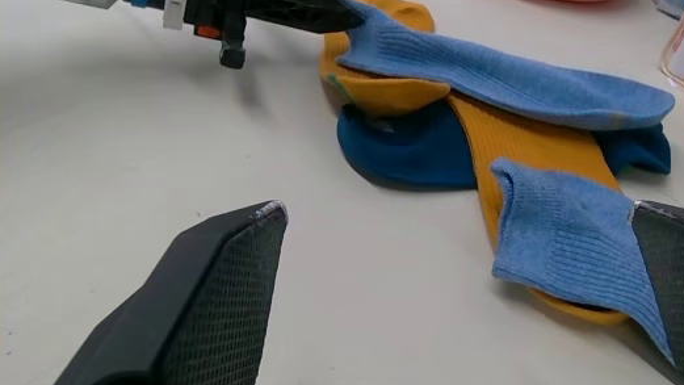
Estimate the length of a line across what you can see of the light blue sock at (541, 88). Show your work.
Real size ≈ 20.1 cm
Opposite edges: (348, 33), (658, 122)
Size in the image = √((658 - 348)² + (122 - 33)²) = 323 px
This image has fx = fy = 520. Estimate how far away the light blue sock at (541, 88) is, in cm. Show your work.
Distance = focal length × real size / size in the image = 520 × 20.1 / 323 = 32.4 cm
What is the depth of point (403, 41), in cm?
33.6
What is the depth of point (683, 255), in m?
0.09
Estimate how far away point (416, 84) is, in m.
0.28
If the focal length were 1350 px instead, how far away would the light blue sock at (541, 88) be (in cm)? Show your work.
Distance = focal length × real size / size in the image = 1350 × 20.1 / 323 = 84.0 cm
